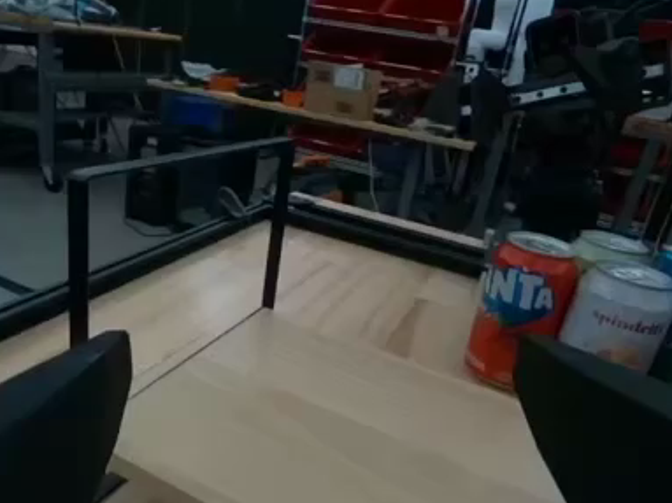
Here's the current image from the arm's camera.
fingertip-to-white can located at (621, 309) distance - 0.368 m.
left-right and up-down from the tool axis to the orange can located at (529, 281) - 0.181 m to the right / 0.106 m down.
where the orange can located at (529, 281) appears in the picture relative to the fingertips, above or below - Above.
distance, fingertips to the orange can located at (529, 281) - 0.371 m.
